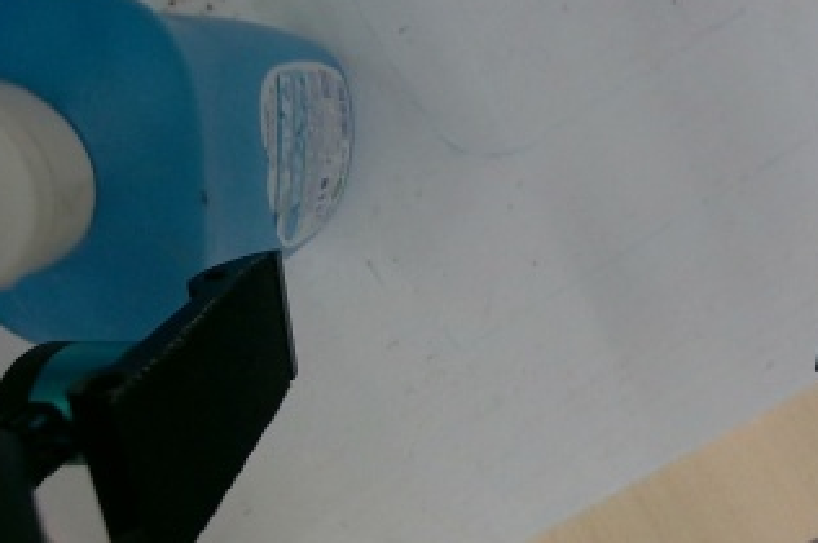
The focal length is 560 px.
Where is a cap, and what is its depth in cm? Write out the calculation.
Pixel: (19, 177)
Endpoints: (20, 89), (20, 277)
Size in the image = 277 - 89 = 188 px
Physical size ≈ 3.2 cm
Depth = focal length · physical size / size in the image = 560 · 3.2 / 188 = 9.5 cm
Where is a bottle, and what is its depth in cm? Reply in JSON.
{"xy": [148, 127], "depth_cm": 11.0}
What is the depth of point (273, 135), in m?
0.159
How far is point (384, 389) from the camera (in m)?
0.296
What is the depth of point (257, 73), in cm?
15.0
